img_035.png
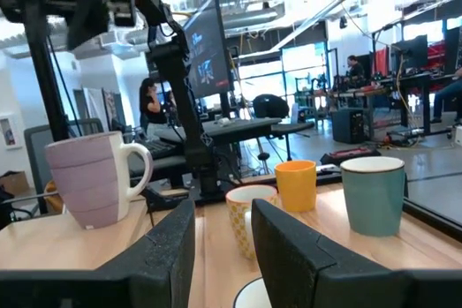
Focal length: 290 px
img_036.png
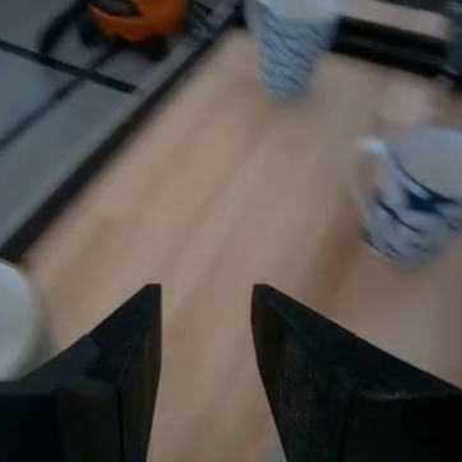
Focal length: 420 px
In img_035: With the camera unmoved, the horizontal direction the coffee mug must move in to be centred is right.
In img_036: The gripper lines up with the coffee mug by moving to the right.
